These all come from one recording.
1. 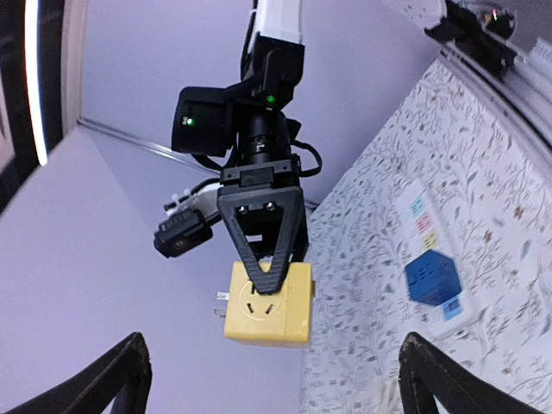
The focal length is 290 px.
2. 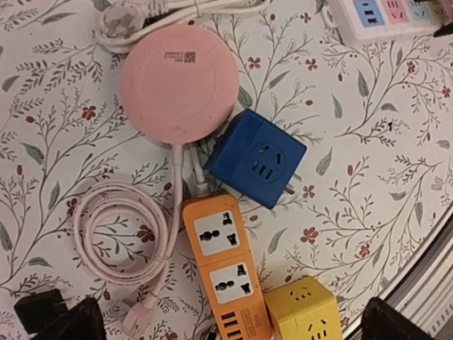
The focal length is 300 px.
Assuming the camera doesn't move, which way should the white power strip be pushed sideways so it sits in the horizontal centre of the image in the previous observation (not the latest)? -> left
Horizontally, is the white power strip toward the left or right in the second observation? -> right
